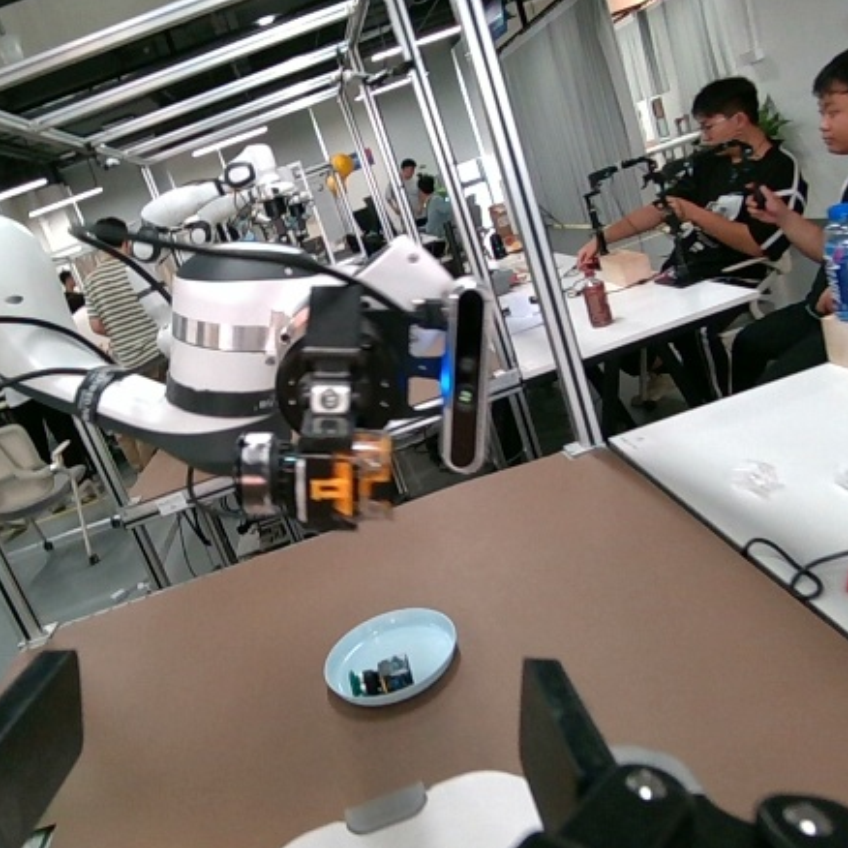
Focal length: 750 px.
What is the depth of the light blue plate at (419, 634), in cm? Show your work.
Actual size ~ 18.1 cm
Edge pixels: (331, 688), (454, 627)
Size in pixels = sqrt((454 - 331)**2 + (688 - 627)**2) = 137 px
Depth = focal length * actual size / size in pixels = 750 * 18.1 / 137 = 99.1 cm
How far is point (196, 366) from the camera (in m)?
0.510
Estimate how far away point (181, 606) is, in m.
1.386
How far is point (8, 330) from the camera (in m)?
0.569
